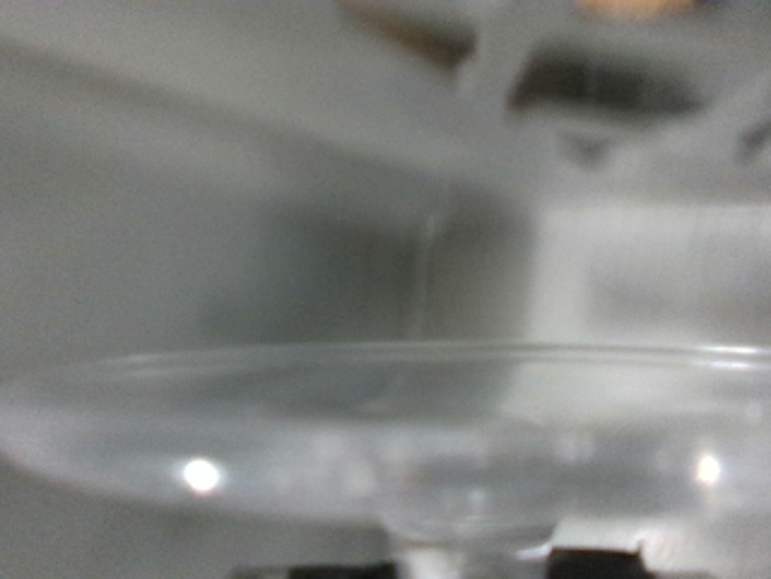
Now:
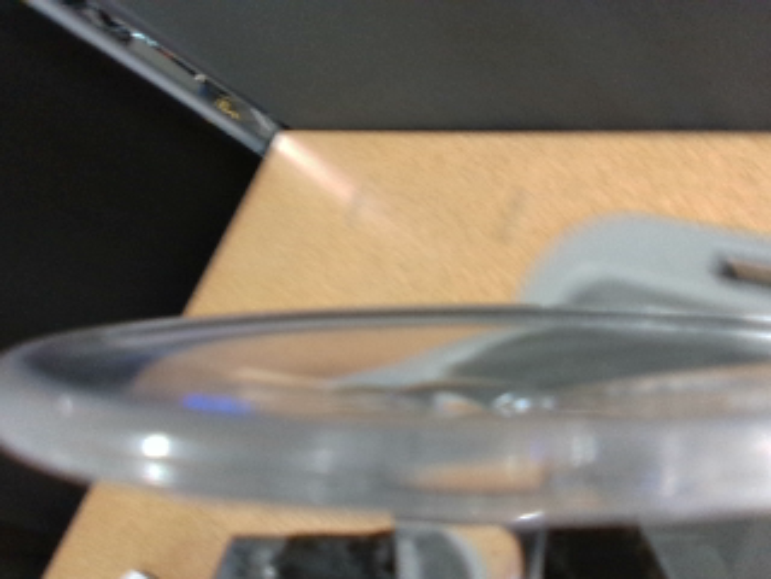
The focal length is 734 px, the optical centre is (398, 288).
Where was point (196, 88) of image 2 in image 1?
out of view
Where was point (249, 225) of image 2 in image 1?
out of view
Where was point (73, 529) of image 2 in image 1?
out of view
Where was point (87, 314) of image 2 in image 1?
out of view
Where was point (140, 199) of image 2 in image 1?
out of view
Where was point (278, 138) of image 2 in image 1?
out of view
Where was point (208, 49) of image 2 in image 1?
out of view
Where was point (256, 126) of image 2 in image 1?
out of view
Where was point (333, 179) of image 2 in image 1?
out of view
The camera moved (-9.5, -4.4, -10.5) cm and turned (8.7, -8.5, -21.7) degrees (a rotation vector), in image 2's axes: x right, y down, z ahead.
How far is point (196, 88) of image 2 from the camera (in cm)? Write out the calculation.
In image 1: out of view, so can't triangulate
Estimated depth ~ 72.7 cm
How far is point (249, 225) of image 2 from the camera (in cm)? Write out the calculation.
In image 1: out of view, so can't triangulate
Estimated depth ~ 69.3 cm
